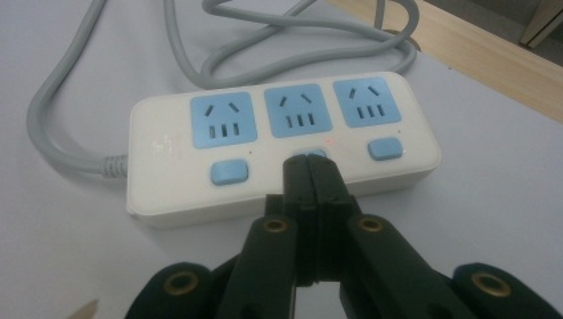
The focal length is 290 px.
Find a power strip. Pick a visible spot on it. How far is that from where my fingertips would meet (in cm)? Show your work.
Where the fingertips would meet: pixel (303, 176), depth: about 11.2 cm
Power strip: pixel (160, 141), depth: about 15.0 cm
Forward = object depth - fingertip depth = 15.0 - 11.2 = 3.8 cm
Right of the fingertips: about -7.2 cm
Down from the fingertips: about -1.6 cm
Total distance = sqrt(forward^2 + right^2 + down^2) = sqrt(3.8^2 + (-7.2)^2 + (-1.6)^2) = 8.3 cm
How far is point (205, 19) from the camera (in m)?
0.23
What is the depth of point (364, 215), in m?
0.07
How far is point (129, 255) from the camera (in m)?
0.15
